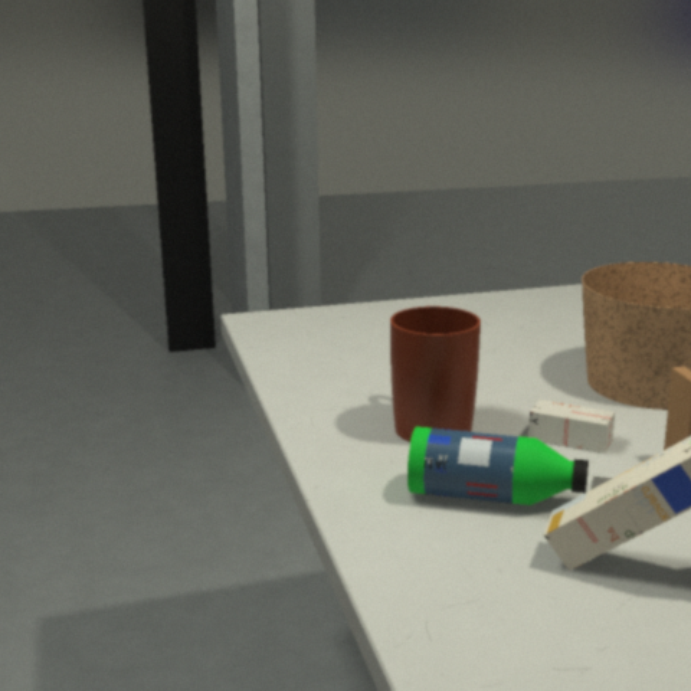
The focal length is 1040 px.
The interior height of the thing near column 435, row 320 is 0.11 m.
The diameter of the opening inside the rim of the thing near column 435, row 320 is 0.09 m.
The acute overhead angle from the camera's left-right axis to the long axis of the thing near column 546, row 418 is 27°.
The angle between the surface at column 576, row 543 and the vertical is 0°.
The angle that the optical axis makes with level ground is 20°.
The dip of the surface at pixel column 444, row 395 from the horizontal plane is 87°.
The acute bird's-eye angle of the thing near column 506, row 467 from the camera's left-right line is 15°.
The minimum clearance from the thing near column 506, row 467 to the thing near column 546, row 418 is 0.09 m.
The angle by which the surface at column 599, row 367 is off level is 82°.
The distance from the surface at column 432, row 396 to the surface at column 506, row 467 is 0.15 m.
